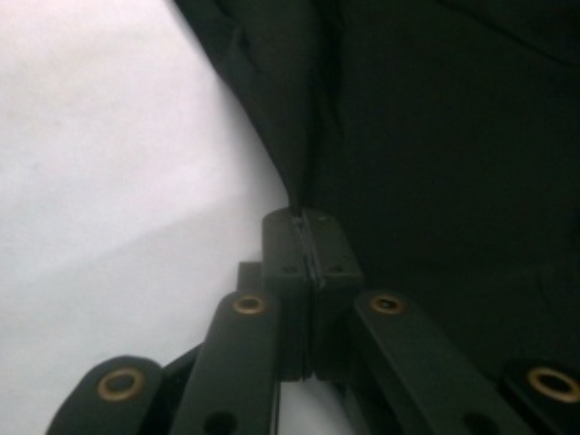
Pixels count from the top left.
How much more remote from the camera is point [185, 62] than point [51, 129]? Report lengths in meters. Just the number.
0.022
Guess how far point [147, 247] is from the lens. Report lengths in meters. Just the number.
0.109
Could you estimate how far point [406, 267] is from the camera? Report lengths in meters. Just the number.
0.119
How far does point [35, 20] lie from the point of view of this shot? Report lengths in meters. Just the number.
0.121
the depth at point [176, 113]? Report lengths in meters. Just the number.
0.126
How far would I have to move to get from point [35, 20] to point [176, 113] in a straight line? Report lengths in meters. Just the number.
0.055
